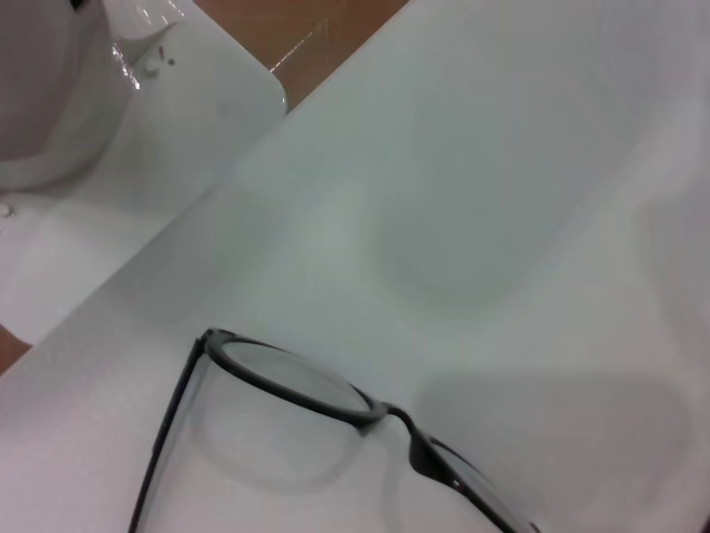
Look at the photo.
> Out of point [118, 114] and point [393, 150], which one is the farther away?
point [118, 114]
> Verify: point [604, 391] has smaller depth from the camera than point [151, 114].
yes
> Give the depth of point [263, 71] relative to the camera.
0.669m
> What is the depth value of point [449, 160]?
0.259m
